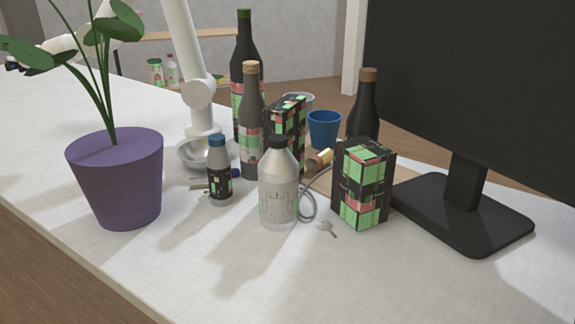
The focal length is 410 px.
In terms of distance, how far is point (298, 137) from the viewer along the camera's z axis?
75.5 cm

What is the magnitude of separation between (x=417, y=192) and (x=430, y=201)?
3.4cm

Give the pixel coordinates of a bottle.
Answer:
[250,121]

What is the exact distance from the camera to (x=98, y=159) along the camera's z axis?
2.000ft

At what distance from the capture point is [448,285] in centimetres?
56.8

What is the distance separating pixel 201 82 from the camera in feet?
2.902

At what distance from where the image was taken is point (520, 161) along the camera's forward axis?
586 millimetres

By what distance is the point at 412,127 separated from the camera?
0.747m

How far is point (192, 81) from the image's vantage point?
0.883 meters

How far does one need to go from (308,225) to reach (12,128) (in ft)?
2.782

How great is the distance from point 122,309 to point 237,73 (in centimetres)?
113.1

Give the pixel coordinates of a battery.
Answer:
[319,159]

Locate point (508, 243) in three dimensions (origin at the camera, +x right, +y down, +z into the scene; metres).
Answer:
(0.344, 0.126, 0.632)

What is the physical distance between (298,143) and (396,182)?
0.218 m

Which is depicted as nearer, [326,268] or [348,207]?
[326,268]

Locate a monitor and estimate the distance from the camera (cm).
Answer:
(477,107), 62.4 cm

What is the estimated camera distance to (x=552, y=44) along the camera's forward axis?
0.513 meters

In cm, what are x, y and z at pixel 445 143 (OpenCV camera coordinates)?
(27.0, -3.2, 69.3)

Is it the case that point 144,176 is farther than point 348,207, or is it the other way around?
point 348,207

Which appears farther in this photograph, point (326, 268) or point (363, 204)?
point (363, 204)
